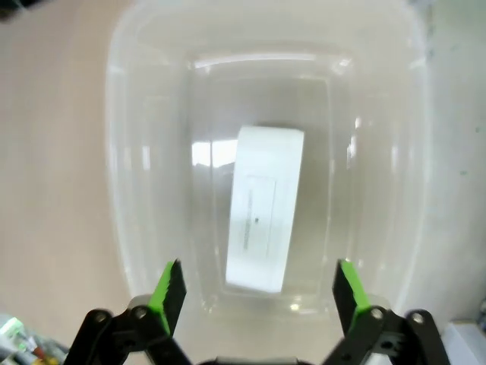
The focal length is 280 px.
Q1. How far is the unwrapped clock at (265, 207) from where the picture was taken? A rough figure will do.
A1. about 20 cm

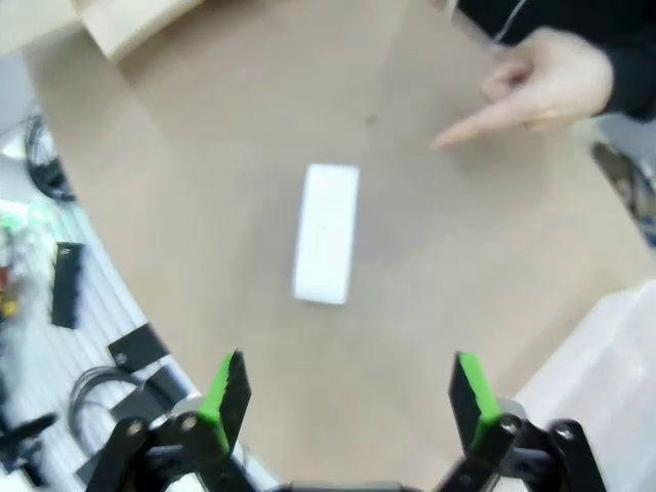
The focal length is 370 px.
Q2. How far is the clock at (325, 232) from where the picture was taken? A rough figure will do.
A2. about 34 cm

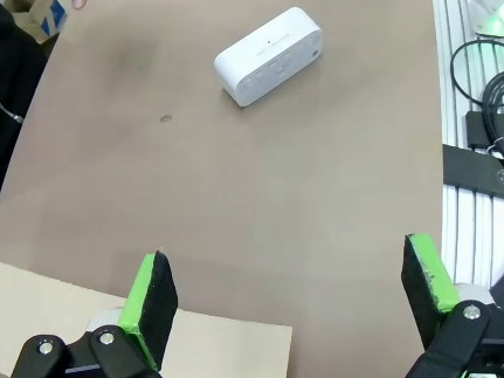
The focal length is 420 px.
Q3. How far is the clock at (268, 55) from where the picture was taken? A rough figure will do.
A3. about 49 cm

